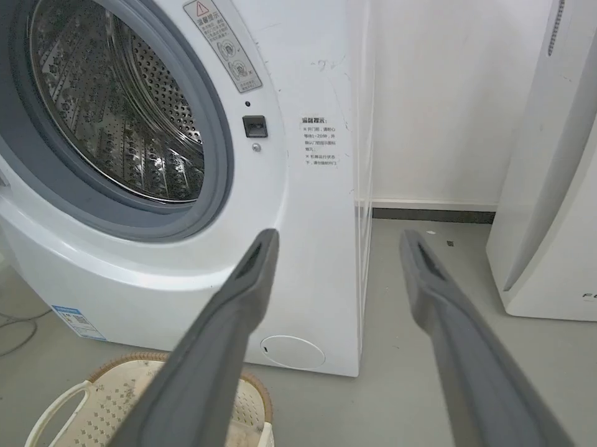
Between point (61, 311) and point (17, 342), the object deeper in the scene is point (17, 342).
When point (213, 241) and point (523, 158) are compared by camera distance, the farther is point (523, 158).
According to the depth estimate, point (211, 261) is 457 mm from the camera.
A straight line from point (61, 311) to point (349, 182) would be 656 mm long.
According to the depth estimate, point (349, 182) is 298 mm from the camera.
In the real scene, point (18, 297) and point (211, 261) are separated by 777 mm, point to point.
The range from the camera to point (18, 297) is 885 mm.
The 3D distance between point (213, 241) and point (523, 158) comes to 554 mm.
